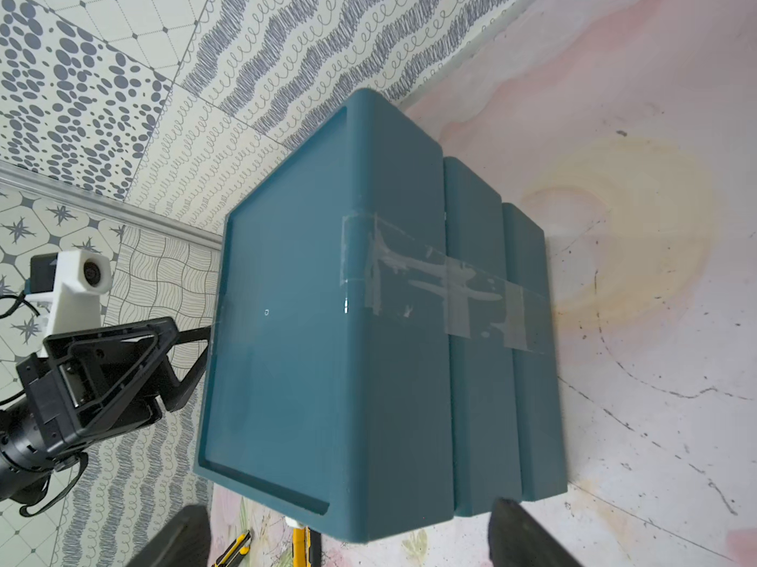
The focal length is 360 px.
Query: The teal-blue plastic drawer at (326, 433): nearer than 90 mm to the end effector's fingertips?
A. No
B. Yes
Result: B.
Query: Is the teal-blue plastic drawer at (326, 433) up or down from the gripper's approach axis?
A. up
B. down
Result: B.
